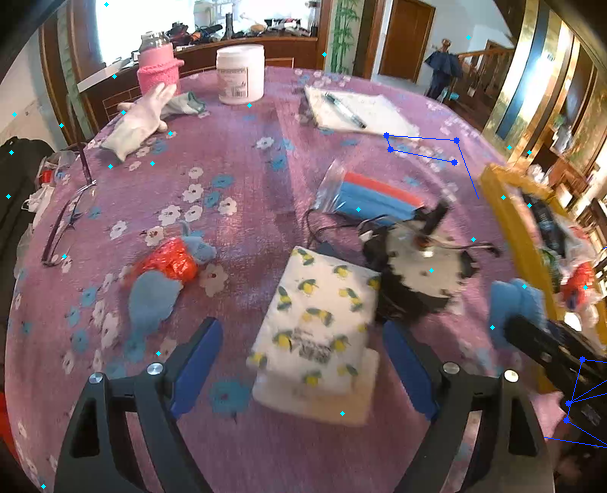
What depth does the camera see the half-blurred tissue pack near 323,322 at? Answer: 11.1 cm.
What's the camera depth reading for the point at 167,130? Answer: 28.9 cm.
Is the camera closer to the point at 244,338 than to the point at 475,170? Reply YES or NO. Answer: YES.
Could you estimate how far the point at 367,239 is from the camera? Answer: 16.9 cm.
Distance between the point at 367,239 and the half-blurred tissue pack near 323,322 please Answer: 8.3 cm.
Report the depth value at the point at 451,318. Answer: 15.7 cm.
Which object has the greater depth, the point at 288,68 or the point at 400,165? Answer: The point at 288,68.
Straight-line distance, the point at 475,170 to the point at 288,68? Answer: 47.4 cm.
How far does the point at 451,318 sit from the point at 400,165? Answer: 19.8 cm.
